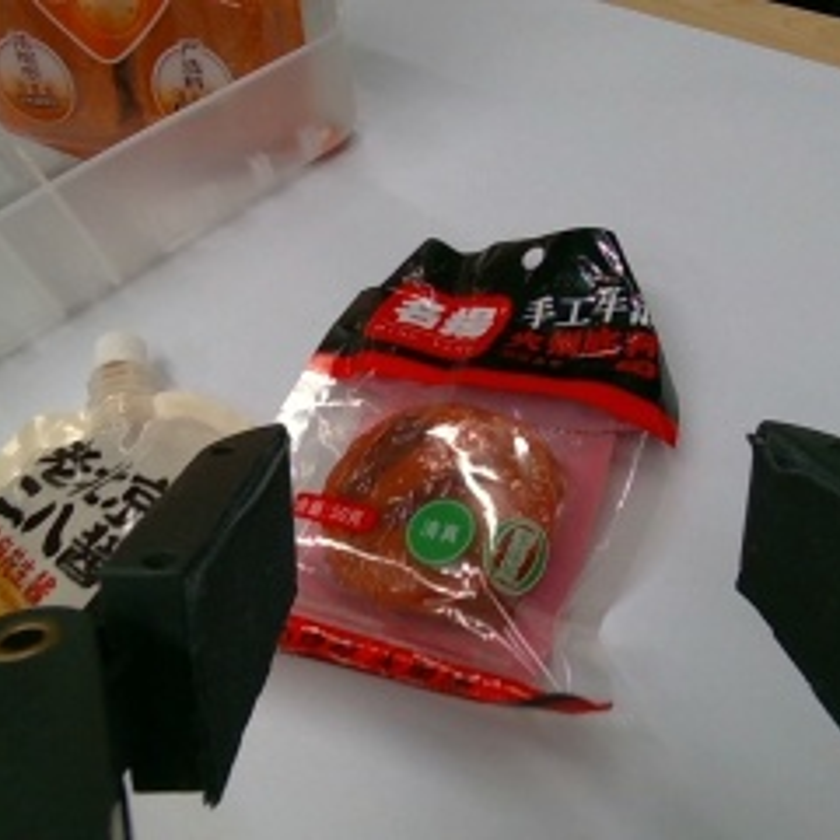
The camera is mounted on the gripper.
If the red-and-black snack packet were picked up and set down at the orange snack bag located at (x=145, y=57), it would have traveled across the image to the left.
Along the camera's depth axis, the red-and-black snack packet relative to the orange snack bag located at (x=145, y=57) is closer.
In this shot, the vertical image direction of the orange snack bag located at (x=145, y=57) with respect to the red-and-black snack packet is up.
